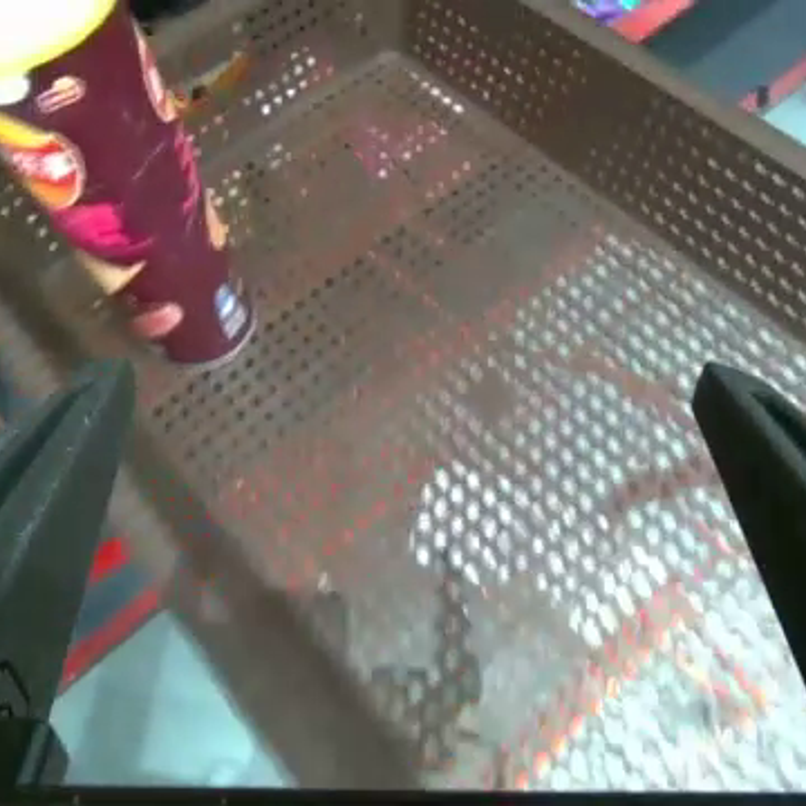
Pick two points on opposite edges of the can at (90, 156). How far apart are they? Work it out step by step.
True size ~ 6.6 cm
Edge pixels: (38, 199), (169, 94)
Apparent size = sqrt((169 - 38)**2 + (199 - 94)**2) = 168 px
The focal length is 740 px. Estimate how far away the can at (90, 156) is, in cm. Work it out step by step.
Distance from the camera = focal length * true size / apparent size = 740 * 6.6 / 168 = 29.1 cm
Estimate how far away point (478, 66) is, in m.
0.478
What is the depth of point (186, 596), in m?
0.294
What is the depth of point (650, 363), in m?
0.415
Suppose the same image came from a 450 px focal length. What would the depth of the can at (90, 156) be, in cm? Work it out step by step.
Distance from the camera = focal length * true size / apparent size = 450 * 6.6 / 168 = 17.7 cm
